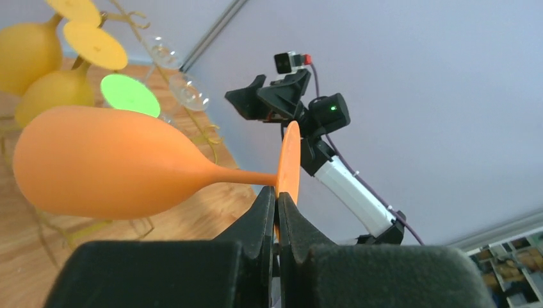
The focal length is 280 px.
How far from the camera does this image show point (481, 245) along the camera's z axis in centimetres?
74.2

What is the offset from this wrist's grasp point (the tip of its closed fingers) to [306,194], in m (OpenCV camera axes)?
(0.108, 0.116, 0.839)

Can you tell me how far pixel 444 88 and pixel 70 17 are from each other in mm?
807

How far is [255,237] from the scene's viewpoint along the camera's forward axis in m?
0.080

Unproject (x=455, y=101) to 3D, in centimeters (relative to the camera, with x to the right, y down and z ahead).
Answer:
(47.6, -14.6, 72.7)

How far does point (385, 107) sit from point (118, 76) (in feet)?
2.278

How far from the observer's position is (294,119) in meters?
0.535

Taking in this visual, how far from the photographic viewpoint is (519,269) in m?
4.044

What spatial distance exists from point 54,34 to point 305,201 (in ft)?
2.660

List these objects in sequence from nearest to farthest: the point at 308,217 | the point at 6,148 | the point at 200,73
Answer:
the point at 6,148 < the point at 308,217 < the point at 200,73

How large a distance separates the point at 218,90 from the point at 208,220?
1.712 feet

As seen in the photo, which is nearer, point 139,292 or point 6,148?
point 139,292

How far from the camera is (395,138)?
2.664 feet

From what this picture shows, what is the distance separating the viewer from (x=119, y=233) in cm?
57.5

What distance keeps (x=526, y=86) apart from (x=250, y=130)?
2.623 feet

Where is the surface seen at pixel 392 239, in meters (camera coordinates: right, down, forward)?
(0.223, 0.157, 0.527)

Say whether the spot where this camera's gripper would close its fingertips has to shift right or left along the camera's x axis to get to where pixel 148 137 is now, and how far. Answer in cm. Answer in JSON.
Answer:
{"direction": "left", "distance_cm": 7.9}

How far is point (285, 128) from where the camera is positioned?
0.588 metres

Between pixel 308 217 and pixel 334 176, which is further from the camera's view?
pixel 308 217

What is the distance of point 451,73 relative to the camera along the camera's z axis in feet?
2.356

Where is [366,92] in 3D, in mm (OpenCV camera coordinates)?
(269, -191, 823)

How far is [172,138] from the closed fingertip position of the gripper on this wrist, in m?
0.079

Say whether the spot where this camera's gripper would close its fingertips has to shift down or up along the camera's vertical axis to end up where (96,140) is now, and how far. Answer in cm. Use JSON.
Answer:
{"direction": "up", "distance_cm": 2.8}

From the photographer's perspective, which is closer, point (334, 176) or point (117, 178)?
point (117, 178)

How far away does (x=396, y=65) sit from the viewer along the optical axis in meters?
0.773

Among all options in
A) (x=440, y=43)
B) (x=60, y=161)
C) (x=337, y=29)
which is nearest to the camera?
(x=60, y=161)

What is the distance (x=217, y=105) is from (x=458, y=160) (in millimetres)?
829
